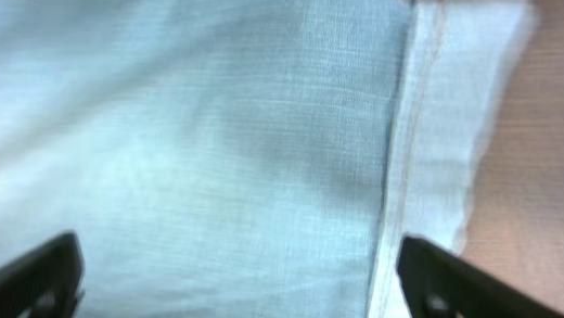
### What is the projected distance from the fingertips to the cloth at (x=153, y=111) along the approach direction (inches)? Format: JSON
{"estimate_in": 3.5}

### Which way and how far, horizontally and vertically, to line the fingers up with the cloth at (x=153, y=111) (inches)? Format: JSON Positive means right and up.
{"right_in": -1.8, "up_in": 0.1}

